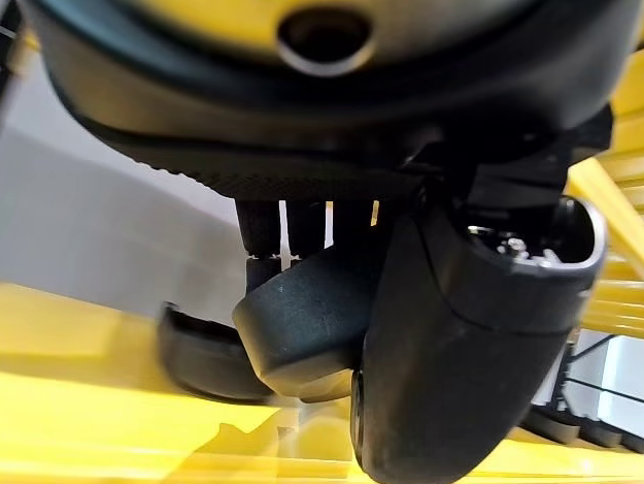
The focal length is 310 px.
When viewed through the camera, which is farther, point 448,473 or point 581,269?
point 448,473

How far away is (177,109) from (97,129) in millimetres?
21

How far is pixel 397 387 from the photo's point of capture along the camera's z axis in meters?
0.08

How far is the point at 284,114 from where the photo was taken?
5.5cm

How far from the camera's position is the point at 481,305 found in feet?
0.20

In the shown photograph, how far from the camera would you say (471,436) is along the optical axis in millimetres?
74

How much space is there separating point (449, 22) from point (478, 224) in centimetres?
3.5

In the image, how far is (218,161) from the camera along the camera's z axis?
0.214ft

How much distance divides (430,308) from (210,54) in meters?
0.06

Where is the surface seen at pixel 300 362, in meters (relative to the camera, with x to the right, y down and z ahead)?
(-0.007, 0.037, 0.094)

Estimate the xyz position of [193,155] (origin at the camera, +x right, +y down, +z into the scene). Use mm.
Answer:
(-26, -17, 65)

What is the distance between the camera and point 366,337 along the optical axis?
0.283 feet

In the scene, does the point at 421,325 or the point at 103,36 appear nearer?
the point at 103,36

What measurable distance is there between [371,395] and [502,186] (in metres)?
0.06

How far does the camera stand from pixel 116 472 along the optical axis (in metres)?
0.15

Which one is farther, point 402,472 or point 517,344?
point 402,472

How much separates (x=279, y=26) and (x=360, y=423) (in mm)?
98

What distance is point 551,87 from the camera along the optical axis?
0.05 metres

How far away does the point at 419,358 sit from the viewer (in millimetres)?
70

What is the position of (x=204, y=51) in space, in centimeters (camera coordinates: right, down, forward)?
(-1.8, -3.0, 5.0)

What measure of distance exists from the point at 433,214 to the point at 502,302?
22mm
